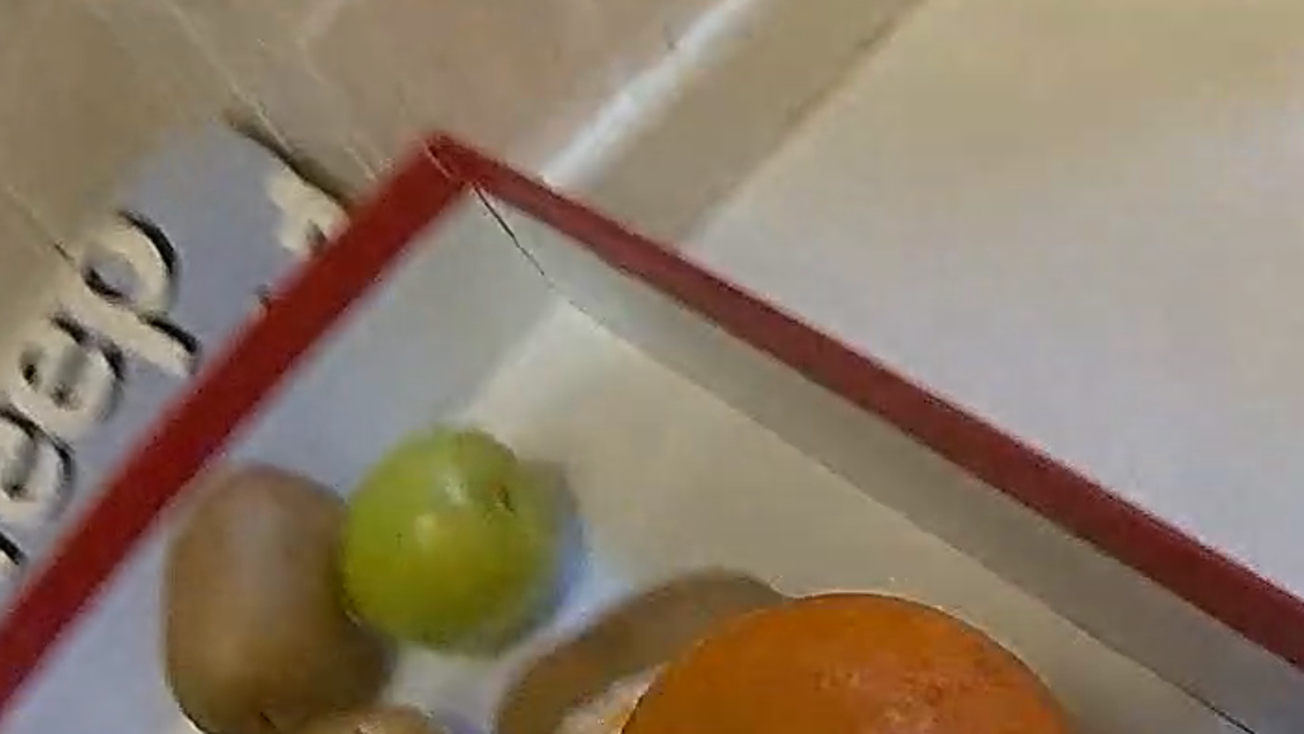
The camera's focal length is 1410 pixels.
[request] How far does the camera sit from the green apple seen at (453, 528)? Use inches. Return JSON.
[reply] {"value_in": 11.7}
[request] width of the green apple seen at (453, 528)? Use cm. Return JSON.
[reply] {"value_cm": 5.0}
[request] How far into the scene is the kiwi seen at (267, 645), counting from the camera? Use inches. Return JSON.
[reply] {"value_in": 11.8}
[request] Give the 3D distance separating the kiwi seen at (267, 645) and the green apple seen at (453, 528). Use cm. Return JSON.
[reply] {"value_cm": 5.4}
